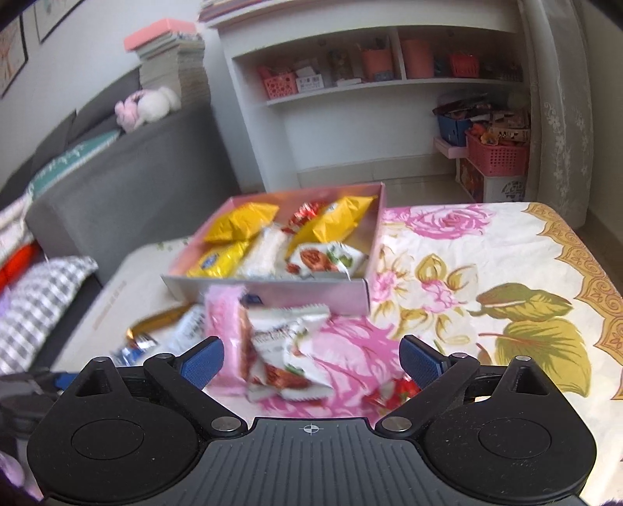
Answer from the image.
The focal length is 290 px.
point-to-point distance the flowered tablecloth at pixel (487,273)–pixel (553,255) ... 10.2 cm.
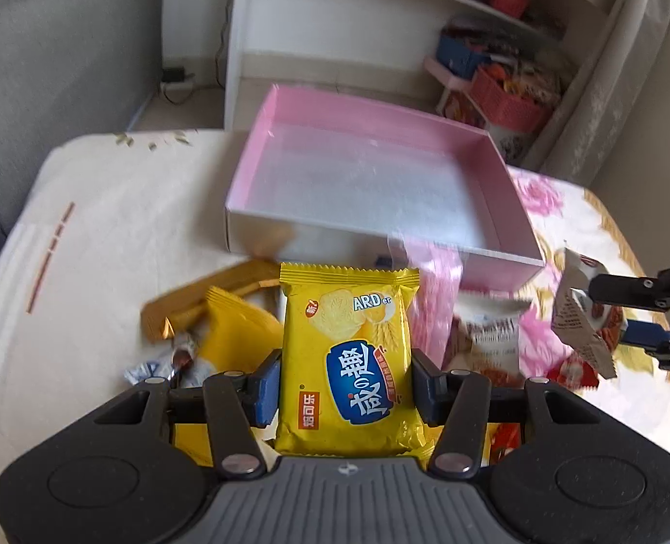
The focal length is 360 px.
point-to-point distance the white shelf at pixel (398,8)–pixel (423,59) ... 21.7 cm.
